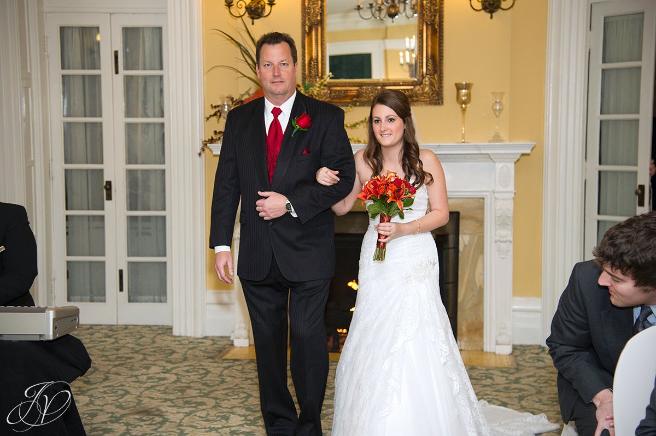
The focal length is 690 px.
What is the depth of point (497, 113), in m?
5.277
